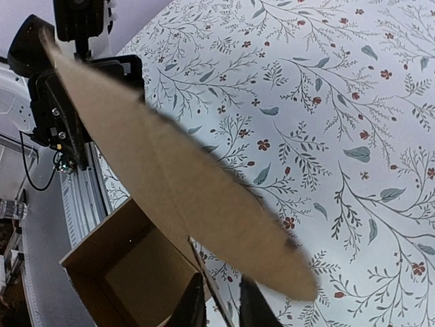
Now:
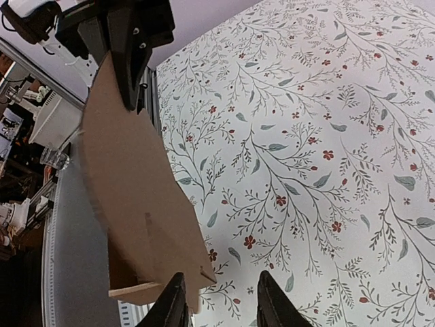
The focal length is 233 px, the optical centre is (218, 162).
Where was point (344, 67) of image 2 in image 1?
[267, 43]
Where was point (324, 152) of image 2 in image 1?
[259, 143]
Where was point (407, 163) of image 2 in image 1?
[356, 132]
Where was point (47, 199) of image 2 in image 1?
[17, 252]
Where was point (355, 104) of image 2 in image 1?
[284, 81]
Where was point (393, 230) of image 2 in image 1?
[355, 212]
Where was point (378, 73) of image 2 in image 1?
[304, 41]
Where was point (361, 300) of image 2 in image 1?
[336, 295]
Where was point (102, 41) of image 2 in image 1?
moved
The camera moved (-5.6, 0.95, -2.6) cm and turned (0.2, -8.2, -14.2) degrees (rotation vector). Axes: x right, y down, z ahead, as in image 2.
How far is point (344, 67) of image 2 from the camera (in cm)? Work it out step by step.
Same point in image 1: (267, 43)
Lens distortion: too large to triangulate
Depth by eye ≈ 35.8 cm
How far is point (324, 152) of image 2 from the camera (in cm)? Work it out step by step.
Same point in image 1: (259, 143)
Lens distortion: too large to triangulate
Depth by eye ≈ 31.6 cm
